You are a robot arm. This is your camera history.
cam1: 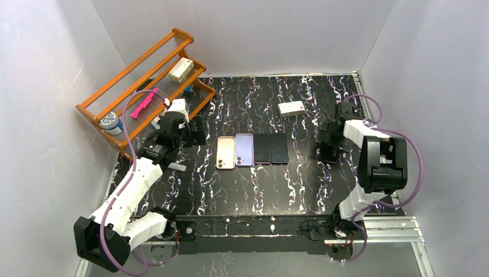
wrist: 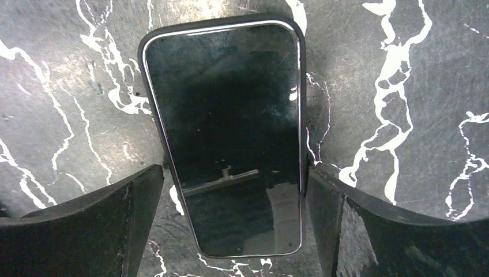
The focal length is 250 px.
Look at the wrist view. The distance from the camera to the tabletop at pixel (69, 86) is 5.2 inches.
